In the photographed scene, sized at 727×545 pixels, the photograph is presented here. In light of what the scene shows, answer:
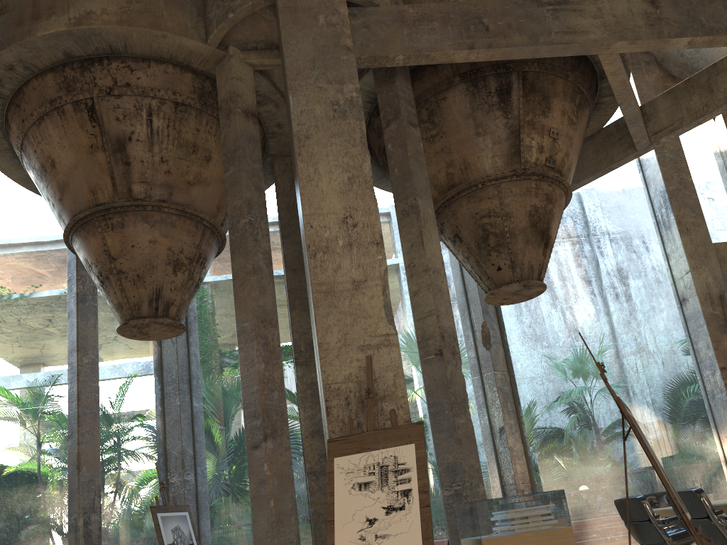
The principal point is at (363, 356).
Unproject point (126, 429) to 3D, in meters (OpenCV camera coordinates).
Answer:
(-14.43, 4.44, 38.02)

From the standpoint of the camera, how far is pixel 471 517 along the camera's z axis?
42.8 m

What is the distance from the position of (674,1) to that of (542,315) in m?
45.6

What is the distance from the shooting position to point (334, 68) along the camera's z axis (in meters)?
5.47

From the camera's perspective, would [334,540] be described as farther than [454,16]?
No

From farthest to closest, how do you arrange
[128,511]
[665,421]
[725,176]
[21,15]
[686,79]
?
1. [665,421]
2. [725,176]
3. [128,511]
4. [686,79]
5. [21,15]

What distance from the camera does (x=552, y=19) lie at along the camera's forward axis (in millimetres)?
6905

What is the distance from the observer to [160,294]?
7.52 meters

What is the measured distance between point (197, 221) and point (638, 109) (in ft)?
20.1

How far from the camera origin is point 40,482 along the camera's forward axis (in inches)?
1379

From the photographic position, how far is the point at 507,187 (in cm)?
777

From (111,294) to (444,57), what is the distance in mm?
4698

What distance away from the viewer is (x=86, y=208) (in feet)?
24.0

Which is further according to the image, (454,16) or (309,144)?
(454,16)

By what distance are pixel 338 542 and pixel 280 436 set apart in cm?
228

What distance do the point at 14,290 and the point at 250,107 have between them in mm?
43668

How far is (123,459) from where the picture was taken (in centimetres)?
4228

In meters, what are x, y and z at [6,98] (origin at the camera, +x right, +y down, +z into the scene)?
(-4.22, -3.05, 7.37)

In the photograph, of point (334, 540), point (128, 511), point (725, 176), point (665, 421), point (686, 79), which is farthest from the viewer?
point (665, 421)

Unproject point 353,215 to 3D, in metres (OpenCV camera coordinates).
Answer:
(-0.08, -1.15, 5.08)

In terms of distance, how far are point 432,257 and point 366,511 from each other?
11.4ft

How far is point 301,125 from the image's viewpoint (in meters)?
5.28
